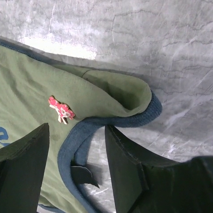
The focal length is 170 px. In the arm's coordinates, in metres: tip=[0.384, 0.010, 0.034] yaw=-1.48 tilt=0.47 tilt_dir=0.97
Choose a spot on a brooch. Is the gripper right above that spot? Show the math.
Brooch: pixel (60, 109)
Where the gripper would land: (83, 117)
Gap right in the picture ≈ -0.022 m
Gap up in the picture ≈ 0.004 m
Picture right, in the arm's axes = (cos(yaw), sin(yaw)) = (cos(-1.48), sin(-1.48)) = (0.091, -0.996)
Picture up, in the arm's axes = (-sin(yaw), cos(yaw)) = (0.996, 0.091)
Move = gap right * picture right + gap up * picture up = -0.022 * (0.091, -0.996) + 0.004 * (0.996, 0.091) = (0.002, 0.022) m
Goal = tip + move = (0.384, 0.010) + (0.002, 0.022) = (0.386, 0.032) m
Distance to move = sqrt(0.002^2 + 0.022^2) = 0.022 m
Lined up (within 0.02 m)? 0.022 >= 0.02, so no
